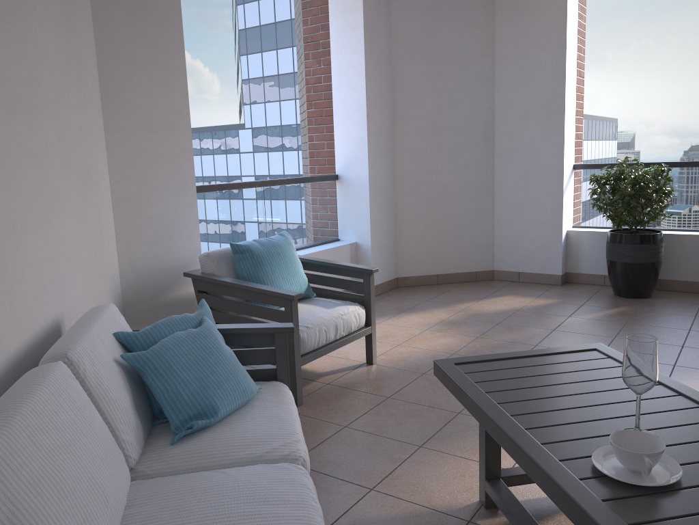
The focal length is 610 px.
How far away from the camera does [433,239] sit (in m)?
5.81

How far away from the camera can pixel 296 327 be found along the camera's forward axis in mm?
3061

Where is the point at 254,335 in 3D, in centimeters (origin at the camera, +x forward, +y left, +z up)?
(243, 38, -29)

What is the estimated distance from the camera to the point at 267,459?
179 cm

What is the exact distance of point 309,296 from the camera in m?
3.69

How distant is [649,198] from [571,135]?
3.21 ft

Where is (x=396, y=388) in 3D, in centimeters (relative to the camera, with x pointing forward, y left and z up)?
(331, -26, -69)

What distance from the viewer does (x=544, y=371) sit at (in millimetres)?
2180

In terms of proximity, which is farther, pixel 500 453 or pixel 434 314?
pixel 434 314

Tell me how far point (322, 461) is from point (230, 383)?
72cm

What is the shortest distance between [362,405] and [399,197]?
116 inches

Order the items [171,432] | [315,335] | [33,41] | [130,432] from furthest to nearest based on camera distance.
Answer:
1. [315,335]
2. [33,41]
3. [171,432]
4. [130,432]

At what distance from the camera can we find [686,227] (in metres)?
5.28

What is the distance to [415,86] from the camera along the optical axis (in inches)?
218

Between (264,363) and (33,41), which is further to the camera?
(264,363)

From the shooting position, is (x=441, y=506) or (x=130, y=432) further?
(x=441, y=506)

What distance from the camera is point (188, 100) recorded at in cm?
359

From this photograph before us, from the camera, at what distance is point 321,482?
2378 millimetres

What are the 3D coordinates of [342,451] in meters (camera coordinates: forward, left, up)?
(2.63, 0.03, -0.82)

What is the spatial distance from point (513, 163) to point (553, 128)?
1.55ft

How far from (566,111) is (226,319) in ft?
12.3

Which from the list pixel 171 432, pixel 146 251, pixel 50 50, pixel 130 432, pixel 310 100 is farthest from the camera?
pixel 310 100

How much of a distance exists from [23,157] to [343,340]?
6.41 ft
